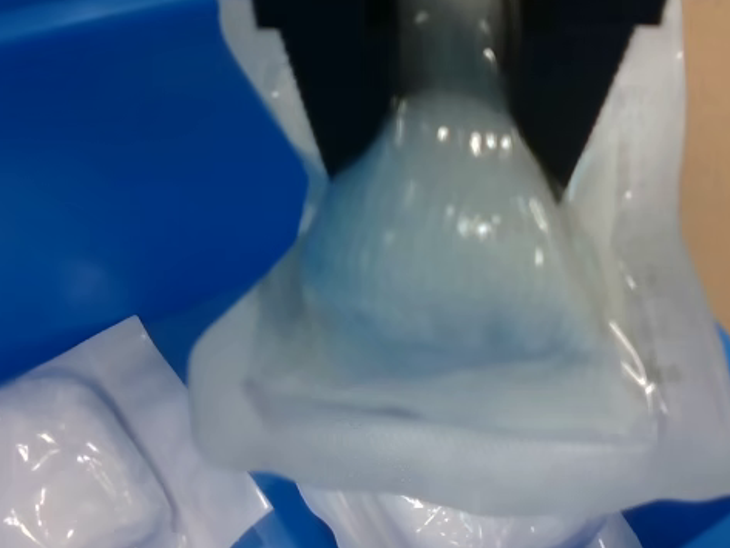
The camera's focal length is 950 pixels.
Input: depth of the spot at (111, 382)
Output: 26 centimetres.
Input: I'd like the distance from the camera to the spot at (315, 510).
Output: 25 centimetres.
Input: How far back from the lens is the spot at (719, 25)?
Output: 35 centimetres.
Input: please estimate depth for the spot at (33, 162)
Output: 21 centimetres.
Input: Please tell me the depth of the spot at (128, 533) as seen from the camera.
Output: 24 centimetres.
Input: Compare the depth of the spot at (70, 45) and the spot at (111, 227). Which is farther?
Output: The spot at (111, 227).
